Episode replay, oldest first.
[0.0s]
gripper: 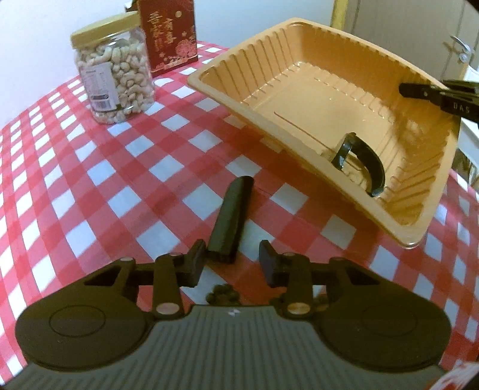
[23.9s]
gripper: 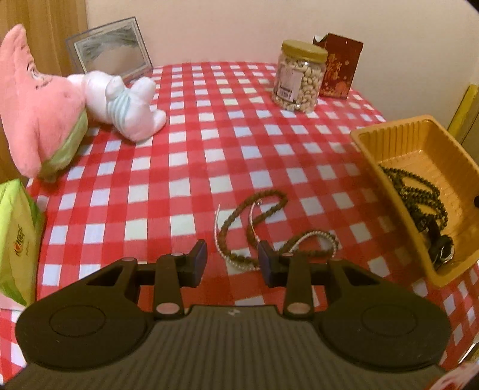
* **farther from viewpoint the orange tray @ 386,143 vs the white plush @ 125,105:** The orange tray
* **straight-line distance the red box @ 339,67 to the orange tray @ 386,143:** 0.236 m
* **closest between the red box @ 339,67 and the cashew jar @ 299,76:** The cashew jar
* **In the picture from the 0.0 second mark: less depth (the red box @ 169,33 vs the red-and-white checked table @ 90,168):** The red-and-white checked table
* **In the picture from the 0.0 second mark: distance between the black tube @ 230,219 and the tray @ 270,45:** 0.240 m
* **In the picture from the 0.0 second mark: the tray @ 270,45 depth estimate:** 0.253 m
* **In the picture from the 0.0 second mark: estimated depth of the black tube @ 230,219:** 0.166 m
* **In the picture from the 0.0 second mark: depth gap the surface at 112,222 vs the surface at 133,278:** 0.101 m
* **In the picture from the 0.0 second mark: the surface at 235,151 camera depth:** 0.234 m
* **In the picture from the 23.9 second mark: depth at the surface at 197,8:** 0.459 m
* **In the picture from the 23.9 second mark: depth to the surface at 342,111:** 0.456 m
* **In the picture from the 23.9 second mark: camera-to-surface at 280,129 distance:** 0.378 m
